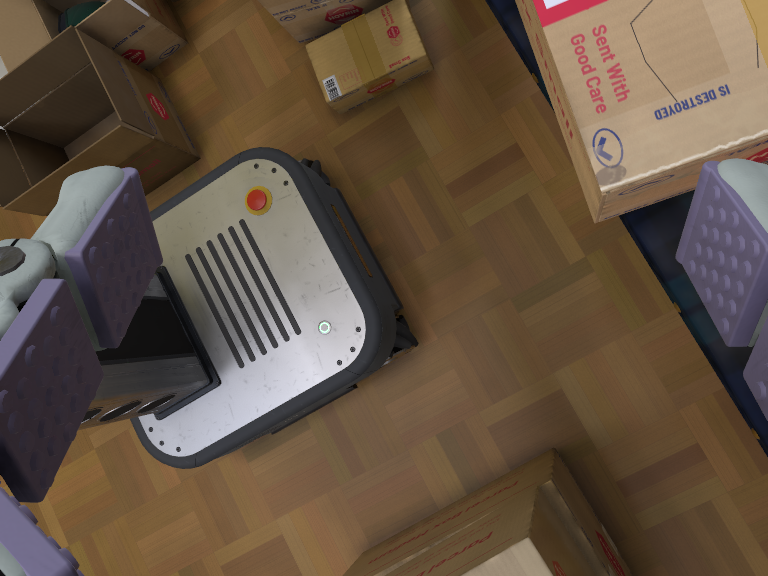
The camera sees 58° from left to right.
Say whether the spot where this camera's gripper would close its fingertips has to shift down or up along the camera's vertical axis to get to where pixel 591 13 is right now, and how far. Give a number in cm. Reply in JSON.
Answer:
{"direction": "up", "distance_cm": 13.6}

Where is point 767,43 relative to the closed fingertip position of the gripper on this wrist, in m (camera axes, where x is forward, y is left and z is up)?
(0.220, -0.192, 0.111)

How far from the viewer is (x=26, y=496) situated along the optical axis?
0.328 ft

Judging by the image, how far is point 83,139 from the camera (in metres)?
1.489

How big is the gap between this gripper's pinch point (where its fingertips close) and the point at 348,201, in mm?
1205

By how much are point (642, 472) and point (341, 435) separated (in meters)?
0.537

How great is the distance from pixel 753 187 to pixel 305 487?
4.238 ft

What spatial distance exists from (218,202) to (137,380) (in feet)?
1.094

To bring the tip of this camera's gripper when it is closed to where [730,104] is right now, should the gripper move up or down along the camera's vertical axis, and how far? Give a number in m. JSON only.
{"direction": "up", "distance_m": 0.080}

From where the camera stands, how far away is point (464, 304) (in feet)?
4.156

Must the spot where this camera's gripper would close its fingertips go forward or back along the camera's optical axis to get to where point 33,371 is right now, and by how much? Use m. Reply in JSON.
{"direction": "back", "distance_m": 0.041}

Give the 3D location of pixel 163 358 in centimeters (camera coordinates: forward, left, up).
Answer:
(101.4, 32.2, -10.3)

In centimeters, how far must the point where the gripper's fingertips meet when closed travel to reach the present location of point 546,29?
29.4

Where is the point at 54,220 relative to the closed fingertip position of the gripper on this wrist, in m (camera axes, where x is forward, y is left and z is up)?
(-0.020, 0.063, -0.004)

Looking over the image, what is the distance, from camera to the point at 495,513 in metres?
0.958

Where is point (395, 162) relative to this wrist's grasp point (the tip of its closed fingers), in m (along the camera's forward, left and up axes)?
(1.173, -0.015, 0.221)

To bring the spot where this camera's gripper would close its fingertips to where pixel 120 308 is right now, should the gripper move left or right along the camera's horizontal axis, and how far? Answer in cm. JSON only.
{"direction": "left", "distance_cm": 5.4}

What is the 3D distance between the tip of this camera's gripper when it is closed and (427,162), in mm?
1179

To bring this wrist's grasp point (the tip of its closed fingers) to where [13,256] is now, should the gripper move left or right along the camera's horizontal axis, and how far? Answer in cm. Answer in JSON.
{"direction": "left", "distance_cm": 6.5}

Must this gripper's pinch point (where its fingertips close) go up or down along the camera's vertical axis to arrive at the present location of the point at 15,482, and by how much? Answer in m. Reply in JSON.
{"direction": "down", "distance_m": 0.043}
